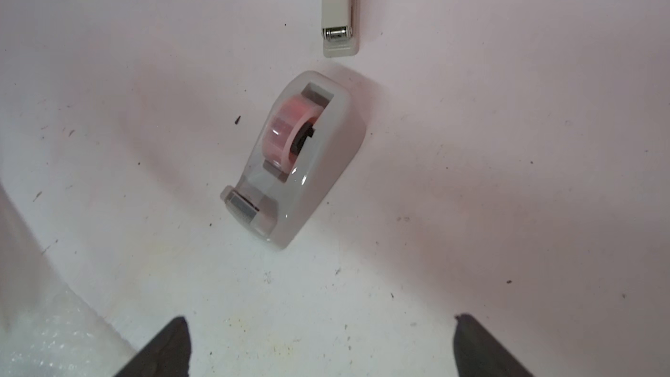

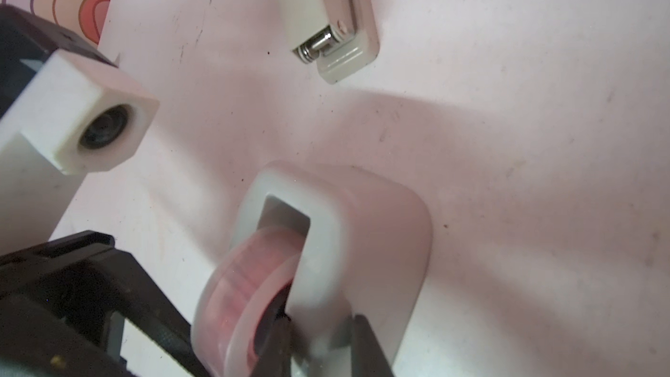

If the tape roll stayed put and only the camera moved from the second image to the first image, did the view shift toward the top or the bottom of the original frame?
the bottom
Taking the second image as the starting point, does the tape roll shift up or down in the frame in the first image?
up
